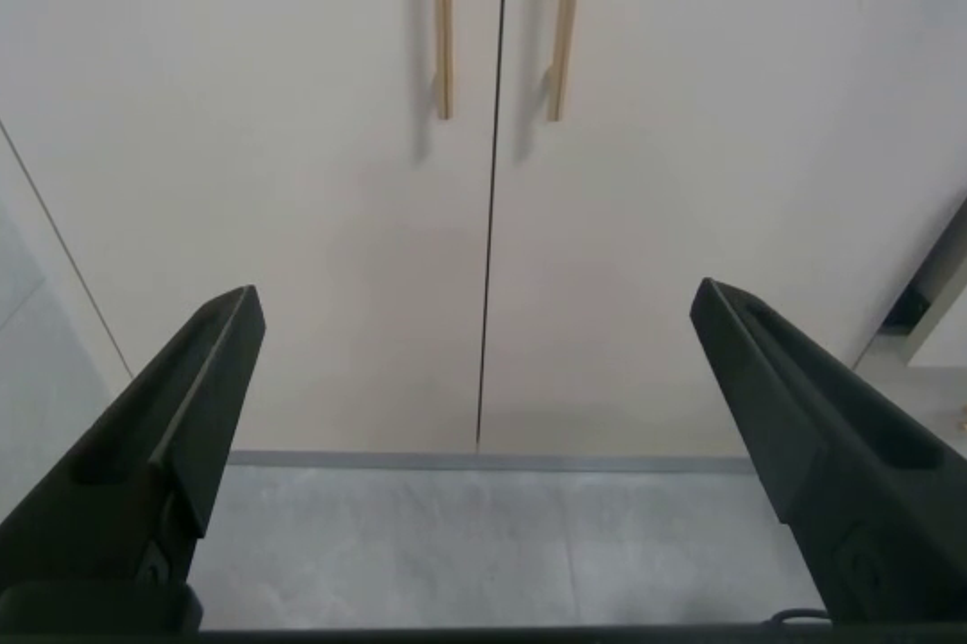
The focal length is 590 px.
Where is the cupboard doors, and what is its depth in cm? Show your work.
Location: (618, 213)
Endpoints: (493, 228), (942, 228)
Span in the image = 942 - 493 = 449 px
Physical span ≈ 41.3 cm
Distance = focal length * physical span / span in the image = 590 * 41.3 / 449 = 54.3 cm
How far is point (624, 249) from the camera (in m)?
0.549
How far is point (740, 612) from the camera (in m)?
0.696
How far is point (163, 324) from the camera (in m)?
0.623
